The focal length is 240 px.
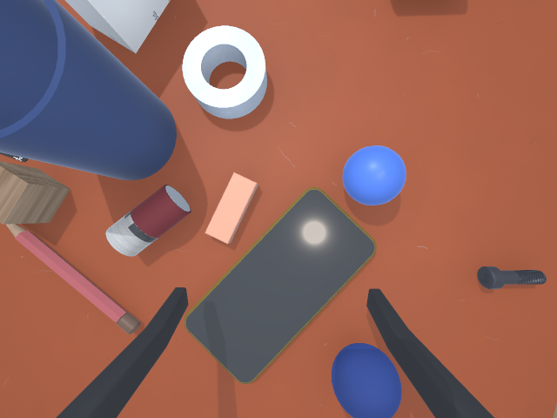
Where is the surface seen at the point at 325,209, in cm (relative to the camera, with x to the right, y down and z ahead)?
(3.4, 0.0, 17.3)

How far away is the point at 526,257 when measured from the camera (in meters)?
0.178

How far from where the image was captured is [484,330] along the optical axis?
17.7 centimetres

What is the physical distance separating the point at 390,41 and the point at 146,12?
0.184 metres

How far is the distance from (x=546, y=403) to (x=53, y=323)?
371mm

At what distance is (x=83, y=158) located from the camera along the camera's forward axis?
4.90 inches

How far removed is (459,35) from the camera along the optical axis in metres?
0.183

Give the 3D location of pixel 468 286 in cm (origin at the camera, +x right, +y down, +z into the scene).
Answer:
(14.1, 5.7, 17.8)

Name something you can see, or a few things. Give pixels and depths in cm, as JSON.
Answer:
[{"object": "battery", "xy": [148, 221], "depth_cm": 15.8}, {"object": "block", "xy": [231, 208], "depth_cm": 17.1}, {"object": "phone", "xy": [279, 285], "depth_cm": 17.2}, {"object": "pencil", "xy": [75, 279], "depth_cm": 17.4}, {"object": "bolt", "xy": [508, 277], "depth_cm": 16.5}, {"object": "ball", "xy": [365, 381], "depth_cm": 13.9}]

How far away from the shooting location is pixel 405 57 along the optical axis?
18.4 centimetres

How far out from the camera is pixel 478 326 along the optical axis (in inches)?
6.97

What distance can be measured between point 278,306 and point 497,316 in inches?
6.37

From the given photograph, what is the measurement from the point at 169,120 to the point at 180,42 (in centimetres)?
6.7

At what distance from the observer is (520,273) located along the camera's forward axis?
0.550 ft

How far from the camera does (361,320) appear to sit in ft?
0.585
